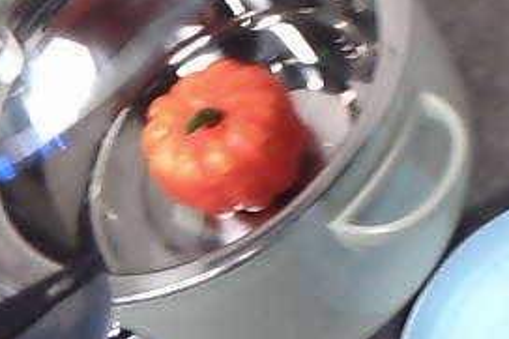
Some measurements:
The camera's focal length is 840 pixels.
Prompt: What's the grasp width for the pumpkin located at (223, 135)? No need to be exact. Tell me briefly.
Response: About 7 cm across.

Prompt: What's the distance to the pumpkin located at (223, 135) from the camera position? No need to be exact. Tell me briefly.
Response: It's roughly 40 cm from the lens.

